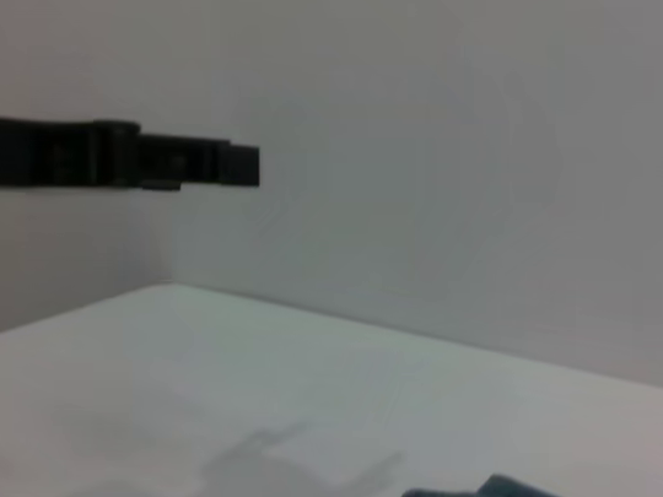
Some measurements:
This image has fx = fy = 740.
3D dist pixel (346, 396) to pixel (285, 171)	234 mm.
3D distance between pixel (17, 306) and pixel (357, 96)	650 mm.
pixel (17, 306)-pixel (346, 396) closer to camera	Pixel (346, 396).
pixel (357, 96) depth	589 mm.
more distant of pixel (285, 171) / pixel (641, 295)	Pixel (285, 171).
